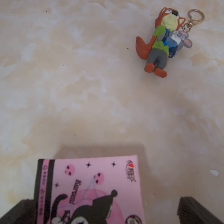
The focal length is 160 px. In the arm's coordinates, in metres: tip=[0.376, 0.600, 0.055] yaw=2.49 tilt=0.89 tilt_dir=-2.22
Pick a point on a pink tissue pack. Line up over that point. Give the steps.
Pink tissue pack: pixel (88, 204)
Spot straight below the gripper: (105, 211)
Error right in the image ≈ -0.011 m
Error up in the image ≈ 0.003 m
Image right, in the arm's axes = (cos(yaw), sin(yaw)) = (cos(2.49), sin(2.49)) = (-0.795, 0.606)
Image up, in the arm's axes = (-sin(yaw), cos(yaw)) = (-0.606, -0.795)
Move = error right * image right + error up * image up = -0.011 * (-0.795, 0.606) + 0.003 * (-0.606, -0.795) = (0.007, -0.009) m
Goal = tip + move = (0.376, 0.600) + (0.007, -0.009) = (0.383, 0.591) m
Length of the move = sqrt(0.007^2 + (-0.009)^2) = 0.011 m
Already lined up (within 0.02 m)? 0.011 < 0.02, so yes
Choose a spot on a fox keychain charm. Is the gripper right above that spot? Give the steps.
Fox keychain charm: pixel (161, 42)
Spot straight below the gripper: (105, 211)
Error right in the image ≈ 0.056 m
Error up in the image ≈ 0.141 m
Image right, in the arm's axes = (cos(yaw), sin(yaw)) = (cos(2.49), sin(2.49)) = (-0.795, 0.606)
Image up, in the arm's axes = (-sin(yaw), cos(yaw)) = (-0.606, -0.795)
Move = error right * image right + error up * image up = 0.056 * (-0.795, 0.606) + 0.141 * (-0.606, -0.795) = (-0.130, -0.078) m
Goal = tip + move = (0.376, 0.600) + (-0.130, -0.078) = (0.246, 0.522) m
Length of the move = sqrt((-0.130)^2 + (-0.078)^2) = 0.152 m
Lined up (within 0.02 m)? 0.152 >= 0.02, so no
